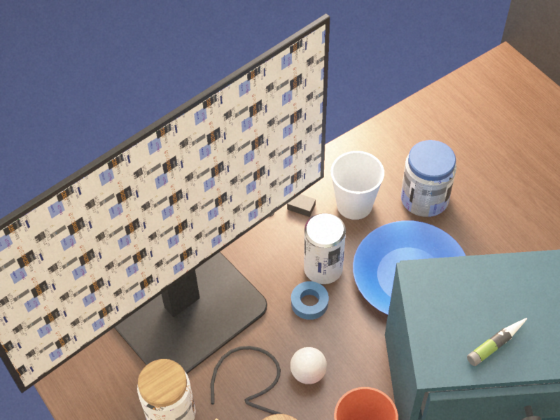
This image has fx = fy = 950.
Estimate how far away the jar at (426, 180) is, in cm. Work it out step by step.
Real span ~ 13.4 cm
Opposite edges: (419, 215), (436, 141)
Span in pixels = sqrt((436 - 419)**2 + (215 - 141)**2) = 76 px
Depth = focal length * real span / span in pixels = 950 * 13.4 / 76 = 167.5 cm
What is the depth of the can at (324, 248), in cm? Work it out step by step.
Real span ~ 6.4 cm
Opposite edges: (303, 247), (343, 249)
Span in pixels = sqrt((343 - 303)**2 + (249 - 247)**2) = 40 px
Depth = focal length * real span / span in pixels = 950 * 6.4 / 40 = 152.0 cm
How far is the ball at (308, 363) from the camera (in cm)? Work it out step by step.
Real span ~ 5.5 cm
Opposite edges: (308, 347), (308, 383)
Span in pixels = 383 - 347 = 36 px
Depth = focal length * real span / span in pixels = 950 * 5.5 / 36 = 145.1 cm
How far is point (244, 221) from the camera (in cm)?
147.6
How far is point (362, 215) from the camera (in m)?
1.651
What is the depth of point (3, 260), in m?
1.128
